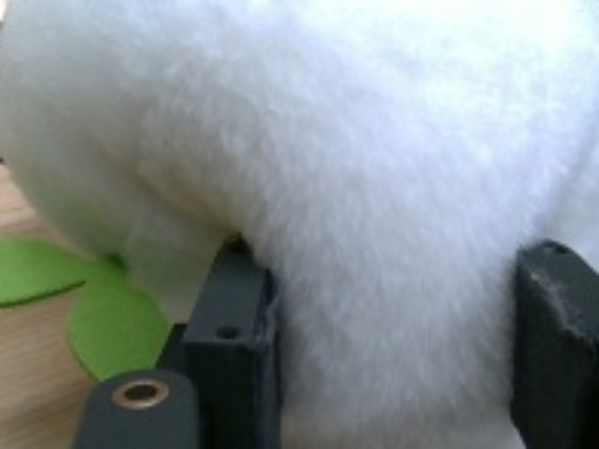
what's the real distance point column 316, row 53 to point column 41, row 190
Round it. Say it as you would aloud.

Six centimetres

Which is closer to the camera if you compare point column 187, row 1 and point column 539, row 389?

Point column 539, row 389

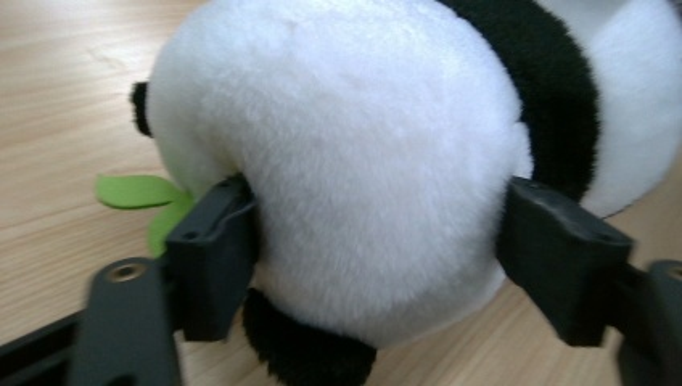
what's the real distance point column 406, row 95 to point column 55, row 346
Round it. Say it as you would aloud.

Eight centimetres

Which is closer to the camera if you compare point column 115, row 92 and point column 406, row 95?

Point column 406, row 95

